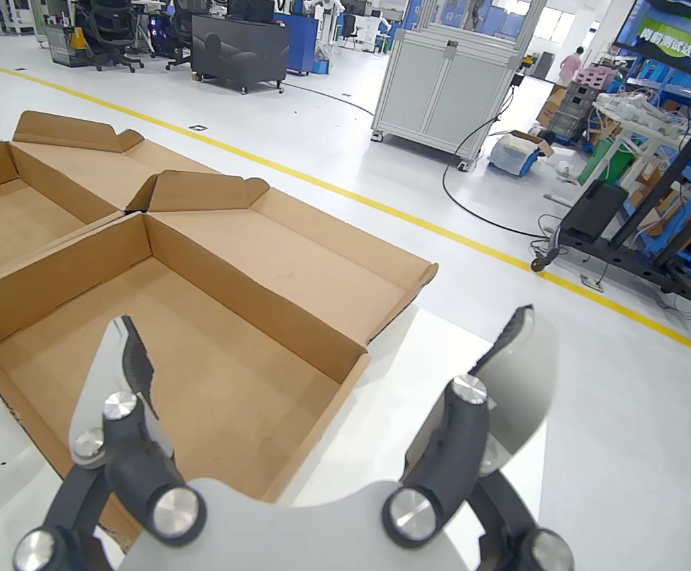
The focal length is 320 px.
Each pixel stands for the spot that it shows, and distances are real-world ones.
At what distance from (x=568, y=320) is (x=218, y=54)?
396.9cm

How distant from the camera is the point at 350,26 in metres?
6.015

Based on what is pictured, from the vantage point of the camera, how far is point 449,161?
2.695m

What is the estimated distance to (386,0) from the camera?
6296 mm

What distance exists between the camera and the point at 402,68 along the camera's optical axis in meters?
2.499

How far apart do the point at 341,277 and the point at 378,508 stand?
383 mm

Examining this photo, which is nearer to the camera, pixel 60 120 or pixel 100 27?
pixel 60 120

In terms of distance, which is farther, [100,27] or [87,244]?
[100,27]

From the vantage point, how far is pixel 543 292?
168.7 cm

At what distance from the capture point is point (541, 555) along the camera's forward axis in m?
0.065

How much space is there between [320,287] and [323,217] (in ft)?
0.691

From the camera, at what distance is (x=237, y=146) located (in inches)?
89.58

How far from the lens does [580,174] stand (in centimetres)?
306.9

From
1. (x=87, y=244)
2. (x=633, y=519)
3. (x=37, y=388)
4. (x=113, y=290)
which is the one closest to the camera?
(x=37, y=388)

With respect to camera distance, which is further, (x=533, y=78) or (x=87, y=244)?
(x=533, y=78)

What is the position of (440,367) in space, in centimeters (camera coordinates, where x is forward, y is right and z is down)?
(39.9, 11.4, 10.2)

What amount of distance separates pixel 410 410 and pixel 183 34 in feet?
16.447

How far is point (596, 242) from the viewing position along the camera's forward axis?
1.854 m

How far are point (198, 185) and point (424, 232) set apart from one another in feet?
5.147

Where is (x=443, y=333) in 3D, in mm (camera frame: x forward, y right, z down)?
(440, 128, 66)

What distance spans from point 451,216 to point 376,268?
173.1cm

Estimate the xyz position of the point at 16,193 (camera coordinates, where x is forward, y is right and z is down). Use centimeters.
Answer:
(44.1, -53.5, -15.2)

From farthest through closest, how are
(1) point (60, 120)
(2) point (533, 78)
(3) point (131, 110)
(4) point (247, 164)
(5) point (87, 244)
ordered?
(2) point (533, 78)
(3) point (131, 110)
(4) point (247, 164)
(1) point (60, 120)
(5) point (87, 244)
